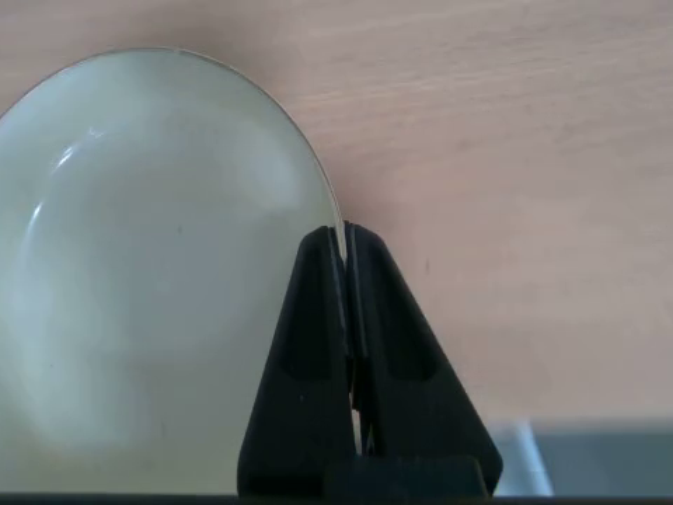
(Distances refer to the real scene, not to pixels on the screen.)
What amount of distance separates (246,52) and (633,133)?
0.193 metres

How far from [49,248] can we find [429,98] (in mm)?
184

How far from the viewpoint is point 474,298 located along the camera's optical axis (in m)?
0.200

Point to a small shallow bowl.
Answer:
(126, 267)

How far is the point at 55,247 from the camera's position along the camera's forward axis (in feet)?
0.559

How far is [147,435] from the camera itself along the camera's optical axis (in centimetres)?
16.1

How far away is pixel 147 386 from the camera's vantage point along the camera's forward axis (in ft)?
0.537

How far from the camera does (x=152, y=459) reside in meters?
0.158

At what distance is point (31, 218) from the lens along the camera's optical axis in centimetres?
17.1

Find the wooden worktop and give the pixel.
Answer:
(533, 140)

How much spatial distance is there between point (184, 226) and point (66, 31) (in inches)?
7.54

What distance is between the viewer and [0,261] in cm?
16.7

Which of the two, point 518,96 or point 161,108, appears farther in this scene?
point 518,96

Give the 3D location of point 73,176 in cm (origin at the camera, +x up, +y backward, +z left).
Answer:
(3.0, -17.0, 10.2)

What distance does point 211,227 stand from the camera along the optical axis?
162 mm

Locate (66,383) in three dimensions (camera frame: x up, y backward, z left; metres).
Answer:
(-0.050, -0.165, 0.102)

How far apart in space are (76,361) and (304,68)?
178mm
